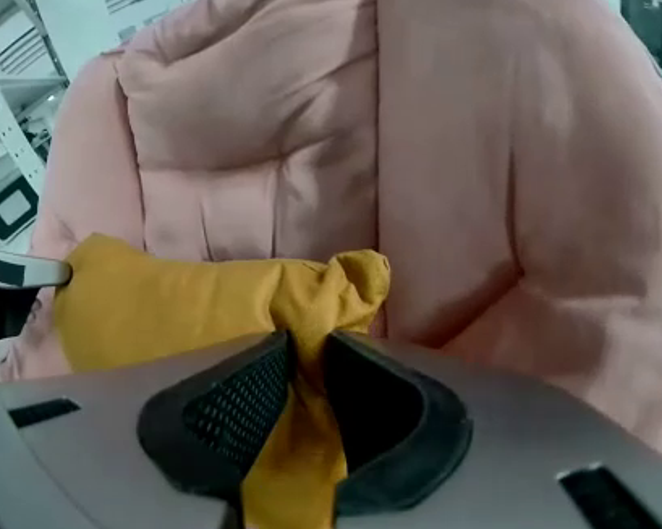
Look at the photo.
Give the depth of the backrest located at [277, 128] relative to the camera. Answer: From where the picture was taken, the backrest located at [277, 128] is about 200 mm away.
